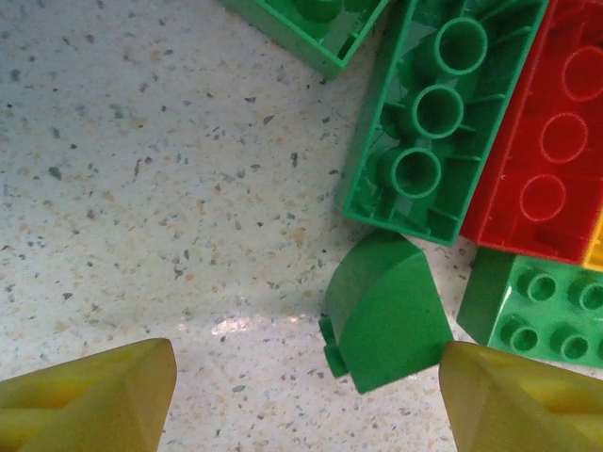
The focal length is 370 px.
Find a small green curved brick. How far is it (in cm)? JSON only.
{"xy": [386, 325], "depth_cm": 9.2}
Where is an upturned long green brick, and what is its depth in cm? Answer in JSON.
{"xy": [438, 122], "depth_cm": 9.7}
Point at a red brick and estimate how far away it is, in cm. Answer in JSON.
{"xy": [551, 132], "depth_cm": 9.5}
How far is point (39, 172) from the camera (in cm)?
11.0
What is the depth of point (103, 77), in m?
0.10
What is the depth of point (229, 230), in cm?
11.7
